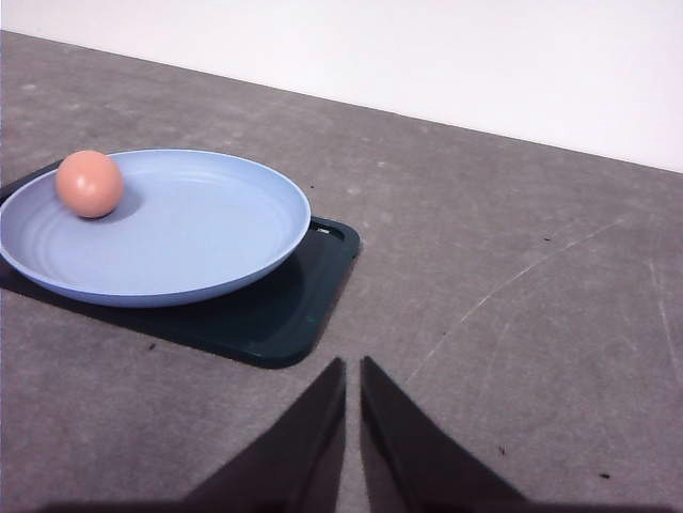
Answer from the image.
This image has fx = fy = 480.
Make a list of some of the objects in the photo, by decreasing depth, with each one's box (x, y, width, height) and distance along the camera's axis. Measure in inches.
1. light blue plate: [0, 150, 311, 157], 14.3 in
2. orange ball: [55, 150, 69, 68], 13.2 in
3. black tray: [0, 162, 360, 206], 11.7 in

